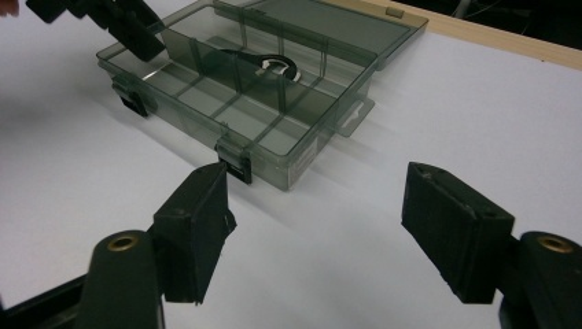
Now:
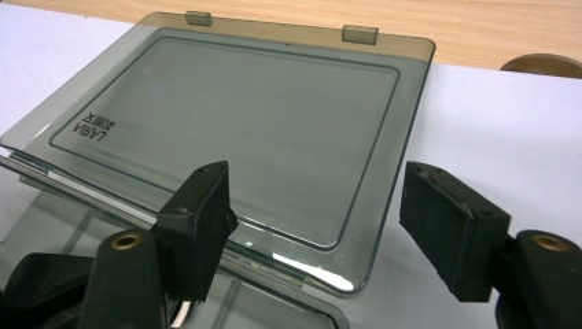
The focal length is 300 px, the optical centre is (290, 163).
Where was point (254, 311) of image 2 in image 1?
[327, 87]
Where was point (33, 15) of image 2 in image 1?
out of view
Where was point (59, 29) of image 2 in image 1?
out of view
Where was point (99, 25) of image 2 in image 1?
out of view
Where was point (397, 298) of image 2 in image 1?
[391, 93]
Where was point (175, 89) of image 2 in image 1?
[291, 15]
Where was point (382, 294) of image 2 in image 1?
[385, 91]
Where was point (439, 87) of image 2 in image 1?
[426, 39]
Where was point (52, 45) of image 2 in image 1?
out of view
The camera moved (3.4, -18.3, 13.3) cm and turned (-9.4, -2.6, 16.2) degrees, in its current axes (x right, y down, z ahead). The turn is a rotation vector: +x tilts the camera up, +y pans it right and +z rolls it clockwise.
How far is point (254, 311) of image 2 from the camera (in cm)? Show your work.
In image 1: (327, 87)
Lens distortion: small
With the camera's turn undone = (327, 87) rotated by (9.4, 2.6, -16.2) degrees = (312, 22)
Parallax in y = 22 - 311 = -289 px
Pixels from centre = 22 - 163 = -141 px
Depth = (focal length * move down - pixels from centre * move ahead) / parallax = (300 * (-18.3) - (-141) * 13.3) / (-289) = (-5490 - (-1875.3)) / (-289) = -3614.7 / (-289) = 12.5 cm
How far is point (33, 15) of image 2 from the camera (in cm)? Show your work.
In image 1: out of view, so can't triangulate
Estimated depth: about 28.3 cm
